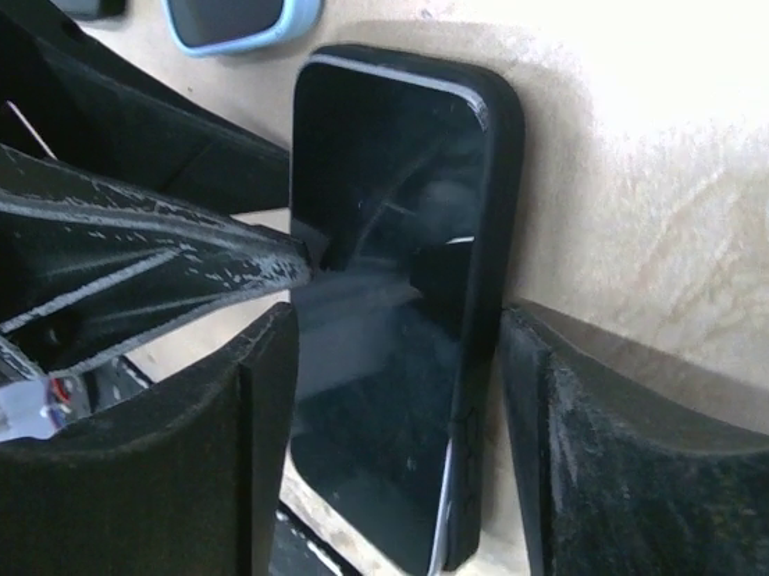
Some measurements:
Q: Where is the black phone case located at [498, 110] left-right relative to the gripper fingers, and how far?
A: Should be 0.8 inches to the right.
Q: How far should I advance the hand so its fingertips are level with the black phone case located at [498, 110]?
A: It's 0.9 inches.
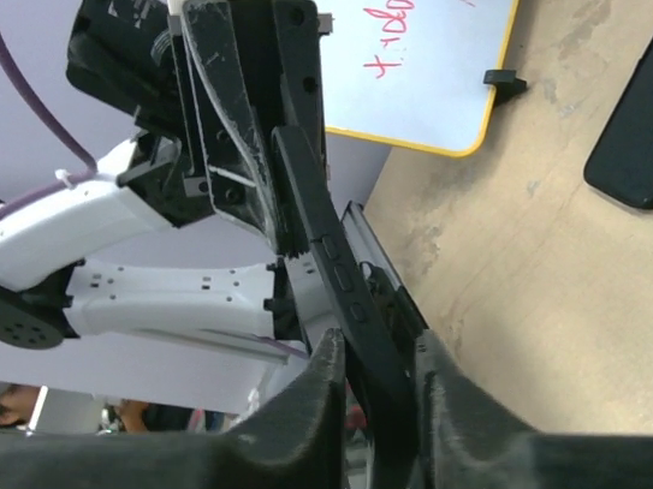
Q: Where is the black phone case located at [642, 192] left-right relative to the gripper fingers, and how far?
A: Should be 6.6 inches to the right.
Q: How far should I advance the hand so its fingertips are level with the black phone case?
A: It's 7.1 inches.
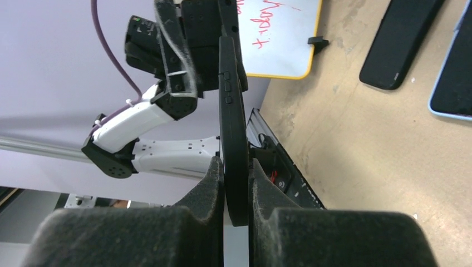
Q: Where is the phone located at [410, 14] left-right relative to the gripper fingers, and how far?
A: Should be 8.7 inches to the right.
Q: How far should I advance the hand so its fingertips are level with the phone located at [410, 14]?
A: It's 9.2 inches.
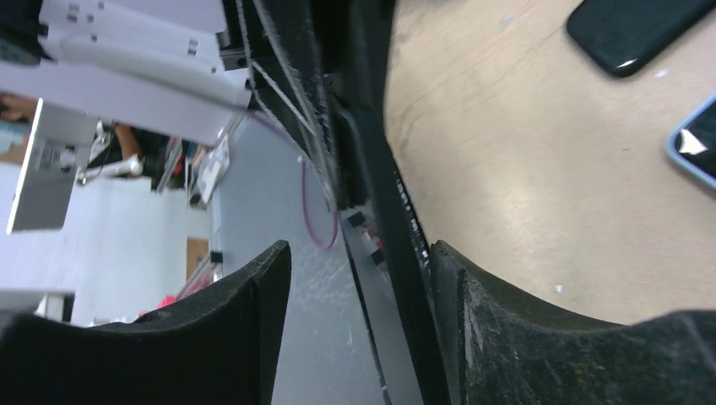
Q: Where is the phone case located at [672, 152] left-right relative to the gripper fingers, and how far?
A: Should be 7.7 inches to the right.
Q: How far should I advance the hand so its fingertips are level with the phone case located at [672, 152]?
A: It's 3.5 inches.
